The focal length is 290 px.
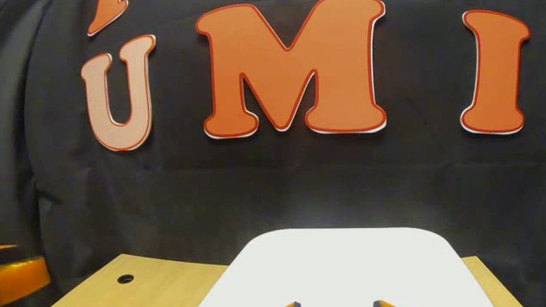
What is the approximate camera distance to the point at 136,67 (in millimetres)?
564

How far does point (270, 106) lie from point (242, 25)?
7.59 inches

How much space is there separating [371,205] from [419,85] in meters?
0.289

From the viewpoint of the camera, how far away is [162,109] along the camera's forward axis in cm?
58.0

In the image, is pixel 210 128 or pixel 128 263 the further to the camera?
pixel 128 263

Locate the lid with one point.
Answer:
[339,272]

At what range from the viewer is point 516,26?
1.126ft

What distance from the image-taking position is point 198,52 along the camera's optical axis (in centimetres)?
52.0

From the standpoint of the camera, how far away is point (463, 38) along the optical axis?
393mm

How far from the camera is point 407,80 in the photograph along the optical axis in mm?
446

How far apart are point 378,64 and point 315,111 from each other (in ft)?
0.495

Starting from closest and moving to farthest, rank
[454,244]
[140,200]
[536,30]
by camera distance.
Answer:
[536,30] < [454,244] < [140,200]

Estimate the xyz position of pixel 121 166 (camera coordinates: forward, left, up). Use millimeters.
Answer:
(667, 412, -26)

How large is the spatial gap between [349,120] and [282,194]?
0.222m

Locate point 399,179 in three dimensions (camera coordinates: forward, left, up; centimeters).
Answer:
(50.3, -24.8, -5.4)

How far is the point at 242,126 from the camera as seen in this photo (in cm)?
54.2

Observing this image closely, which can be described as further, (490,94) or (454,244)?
(454,244)

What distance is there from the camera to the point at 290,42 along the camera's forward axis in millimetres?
472
